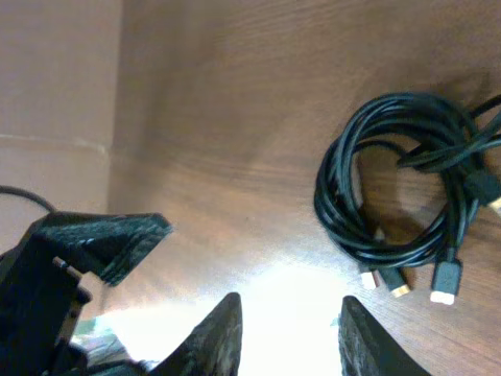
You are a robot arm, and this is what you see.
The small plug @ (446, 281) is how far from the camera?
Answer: about 20.5 cm
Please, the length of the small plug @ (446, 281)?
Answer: about 2.6 cm
